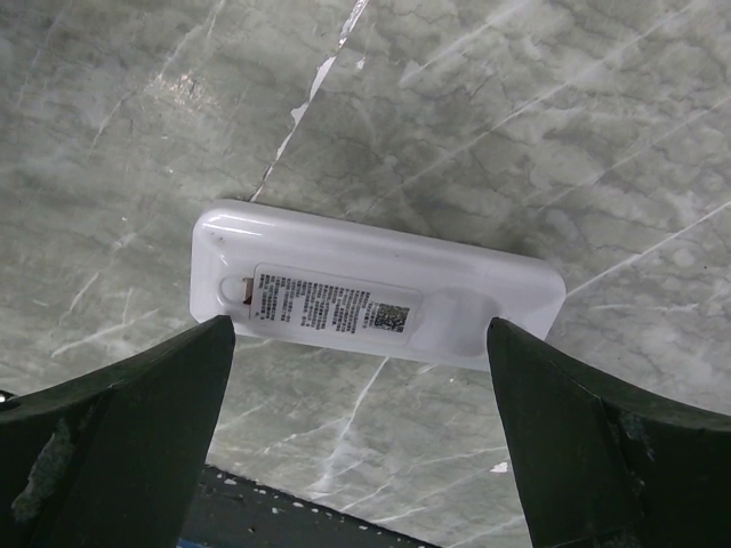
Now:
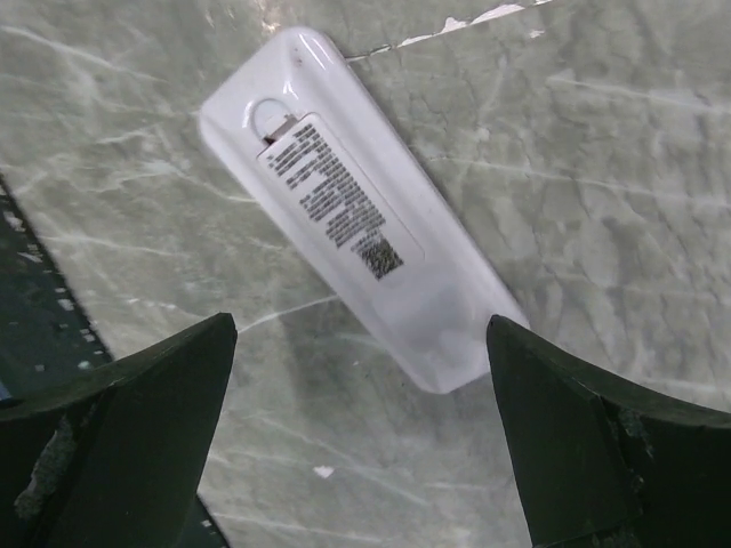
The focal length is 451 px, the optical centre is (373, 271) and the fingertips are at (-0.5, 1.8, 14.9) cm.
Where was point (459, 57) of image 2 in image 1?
[324, 128]
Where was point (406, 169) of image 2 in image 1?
[353, 242]
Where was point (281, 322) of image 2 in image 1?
[373, 392]
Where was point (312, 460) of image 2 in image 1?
[484, 466]
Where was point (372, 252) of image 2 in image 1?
[381, 317]
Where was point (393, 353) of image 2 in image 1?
[459, 365]
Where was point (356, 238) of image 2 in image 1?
[361, 317]
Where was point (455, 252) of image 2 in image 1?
[441, 268]
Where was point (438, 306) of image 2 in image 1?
[460, 314]
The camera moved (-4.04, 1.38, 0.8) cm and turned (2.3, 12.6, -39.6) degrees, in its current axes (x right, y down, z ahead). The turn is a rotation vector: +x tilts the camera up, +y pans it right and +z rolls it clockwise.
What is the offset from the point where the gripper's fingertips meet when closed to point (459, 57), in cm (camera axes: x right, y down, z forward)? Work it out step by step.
Same point in image 1: (324, 128)
Lens distortion: small
With the camera's turn undone = (324, 128) rotated by (-2.3, -12.6, 39.6) degrees = (329, 112)
Disparity in x = 329 - 459 = -130 px
Pixels from centre = 329 - 373 = -44 px
Depth = (focal length * move right - pixels from centre * move ahead) / disparity = (451 * (-4.04) - (-44) * 0.8) / (-130) = (-1822.04 - (-35.2)) / (-130) = -1786.84 / (-130) = 13.7 cm
Right of the camera = (x - centre x) * depth / focal length = (459 - 373) * 13.7 / 451 = 2.6 cm
Down from the camera = (y - centre y) * depth / focal length = (57 - 271) * 13.7 / 451 = -6.5 cm
From the fingertips = (right, down, depth) - fingertips = (2.6, -6.5, 13.7) - (-0.5, 1.8, 14.9) = (3.1, -8.3, -1.2) cm
Between the fingers? no
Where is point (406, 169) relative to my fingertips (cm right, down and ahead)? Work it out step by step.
Same point in image 1: (353, 242)
Lens distortion: small
With the camera's turn undone = (353, 242) rotated by (-2.3, -12.6, 39.6) degrees = (277, 218)
Disparity in x = 277 - 406 = -129 px
Pixels from centre = 277 - 373 = -96 px
Depth = (focal length * move right - pixels from centre * move ahead) / disparity = (451 * (-4.04) - (-96) * 0.8) / (-129) = (-1822.04 - (-76.8)) / (-129) = -1745.24 / (-129) = 13.5 cm
Right of the camera = (x - centre x) * depth / focal length = (406 - 373) * 13.5 / 451 = 1.0 cm
Down from the camera = (y - centre y) * depth / focal length = (169 - 271) * 13.5 / 451 = -3.1 cm
From the fingertips = (right, down, depth) - fingertips = (1.0, -3.1, 13.5) - (-0.5, 1.8, 14.9) = (1.5, -4.9, -1.4) cm
Between the fingers? no
